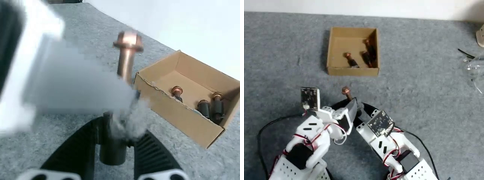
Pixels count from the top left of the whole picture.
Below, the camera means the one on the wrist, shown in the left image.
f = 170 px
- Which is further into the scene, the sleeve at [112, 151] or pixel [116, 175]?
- Pixel [116, 175] is further away.
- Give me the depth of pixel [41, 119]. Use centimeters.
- Looks like 23.7 centimeters.
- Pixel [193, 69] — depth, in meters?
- Approximately 0.366 meters.
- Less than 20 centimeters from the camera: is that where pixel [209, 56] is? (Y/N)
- N
